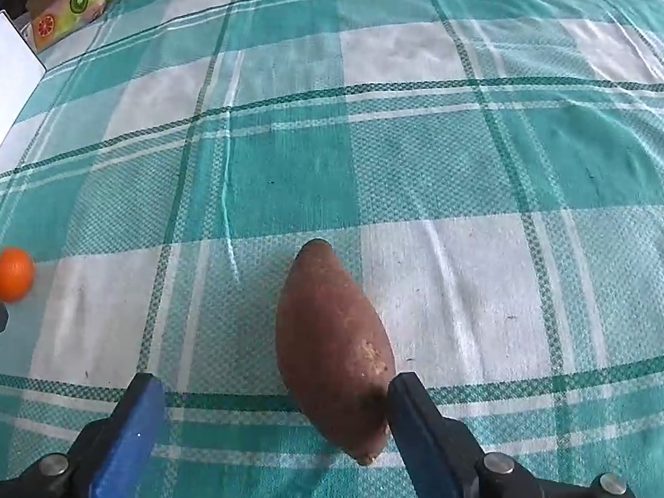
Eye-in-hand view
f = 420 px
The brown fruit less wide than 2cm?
no
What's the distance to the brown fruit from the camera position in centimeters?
about 12.4cm
